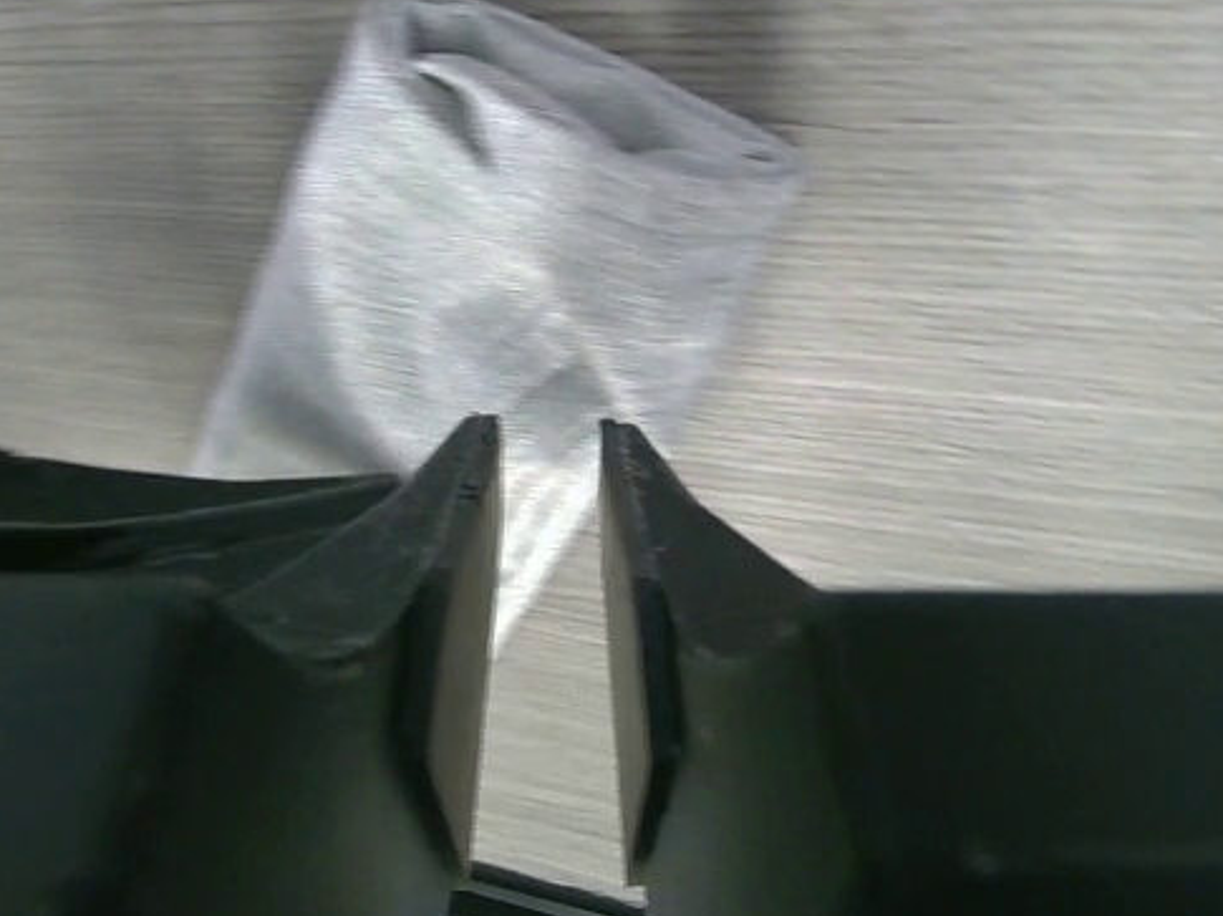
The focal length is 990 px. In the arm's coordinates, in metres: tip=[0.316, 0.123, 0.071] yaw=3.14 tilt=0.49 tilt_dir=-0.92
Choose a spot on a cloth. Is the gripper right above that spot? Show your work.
Cloth: at (523, 235)
Where the gripper would land: (618, 320)
Offset right in the image ≈ -0.018 m
Offset up in the image ≈ 0.015 m
Image right, in the arm's axes = (cos(yaw), sin(yaw)) = (cos(3.14), sin(3.14)) = (-1.000, 0.002)
Image up, in the arm's axes = (-sin(yaw), cos(yaw)) = (-0.002, -1.000)
Move = offset right × image right + offset up × image up = -0.018 × (-1.000, 0.002) + 0.015 × (-0.002, -1.000) = (0.018, -0.015) m
New position = tip + move = (0.316, 0.123) + (0.018, -0.015) = (0.334, 0.108) m
Length of the move = √(0.018² + (-0.015)²) = 0.023 m
Lined up (within 0.02 m)? 0.023 ≥ 0.02, so no
